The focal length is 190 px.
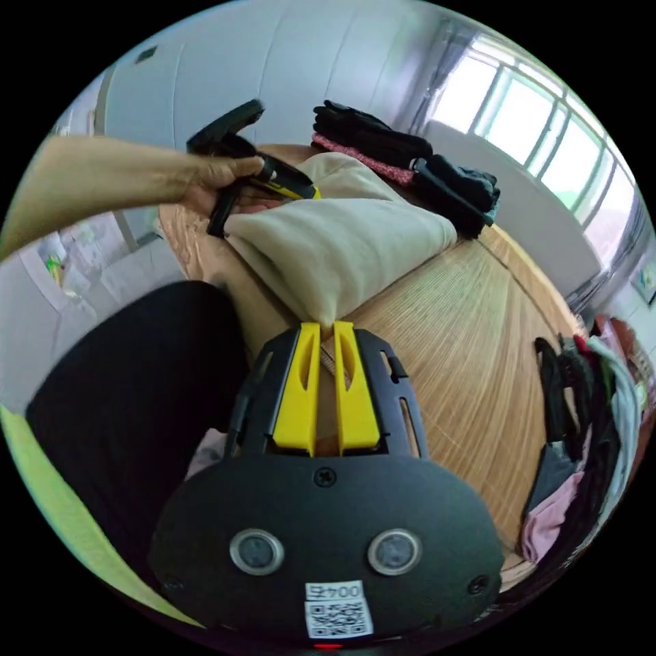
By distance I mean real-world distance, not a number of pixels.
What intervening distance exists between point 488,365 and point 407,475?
25.1 centimetres

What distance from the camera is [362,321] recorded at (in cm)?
19.3

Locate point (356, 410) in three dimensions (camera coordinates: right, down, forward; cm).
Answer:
(1.1, 2.8, 6.9)

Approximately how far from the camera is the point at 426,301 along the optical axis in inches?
9.25

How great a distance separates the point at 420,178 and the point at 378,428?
0.675 m

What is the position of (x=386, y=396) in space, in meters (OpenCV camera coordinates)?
(0.024, 0.025, 0.074)

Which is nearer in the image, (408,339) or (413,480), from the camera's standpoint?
(413,480)

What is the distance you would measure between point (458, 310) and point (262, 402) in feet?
0.945

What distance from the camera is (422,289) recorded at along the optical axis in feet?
0.808

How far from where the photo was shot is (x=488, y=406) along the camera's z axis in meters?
0.171

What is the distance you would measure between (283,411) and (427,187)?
2.218 ft

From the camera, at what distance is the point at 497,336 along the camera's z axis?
0.241 m

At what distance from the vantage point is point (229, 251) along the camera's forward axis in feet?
0.642

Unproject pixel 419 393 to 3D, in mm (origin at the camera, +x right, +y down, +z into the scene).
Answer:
(86, 55, 166)

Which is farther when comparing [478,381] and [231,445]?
[478,381]

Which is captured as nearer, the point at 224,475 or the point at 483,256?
the point at 224,475

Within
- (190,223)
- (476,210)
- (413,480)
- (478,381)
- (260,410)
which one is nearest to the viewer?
(413,480)

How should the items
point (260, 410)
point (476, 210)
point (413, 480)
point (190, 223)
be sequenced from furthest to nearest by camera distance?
point (476, 210) > point (190, 223) > point (260, 410) > point (413, 480)

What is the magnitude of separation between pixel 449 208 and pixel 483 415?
56.0cm

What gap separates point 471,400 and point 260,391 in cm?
21.8

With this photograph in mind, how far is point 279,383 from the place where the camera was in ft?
0.259

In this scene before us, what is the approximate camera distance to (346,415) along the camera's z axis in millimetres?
68

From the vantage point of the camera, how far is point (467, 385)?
0.592 feet
